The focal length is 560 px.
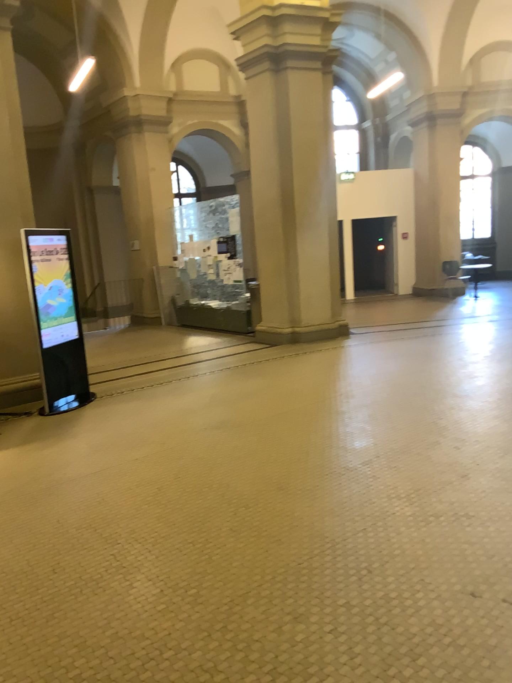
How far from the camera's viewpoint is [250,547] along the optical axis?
2.87 metres

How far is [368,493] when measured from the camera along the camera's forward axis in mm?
3365

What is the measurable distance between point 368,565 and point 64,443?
294 centimetres

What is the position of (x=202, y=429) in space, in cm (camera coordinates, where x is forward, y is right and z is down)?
(478, -44, 81)

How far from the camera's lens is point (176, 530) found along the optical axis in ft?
10.1

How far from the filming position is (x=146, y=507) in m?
3.40

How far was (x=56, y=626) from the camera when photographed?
2357 millimetres

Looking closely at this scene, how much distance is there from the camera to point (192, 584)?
8.47 ft

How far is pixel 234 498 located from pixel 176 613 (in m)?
1.09

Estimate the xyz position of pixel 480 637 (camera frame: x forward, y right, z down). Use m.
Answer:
(2.13, 0.85, 1.15)

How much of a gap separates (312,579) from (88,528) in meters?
1.36

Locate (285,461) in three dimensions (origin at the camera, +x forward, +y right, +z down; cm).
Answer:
(397, 21, 90)

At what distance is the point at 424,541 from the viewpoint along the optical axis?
2803 mm

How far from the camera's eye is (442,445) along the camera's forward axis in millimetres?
4004

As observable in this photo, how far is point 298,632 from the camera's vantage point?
222 centimetres
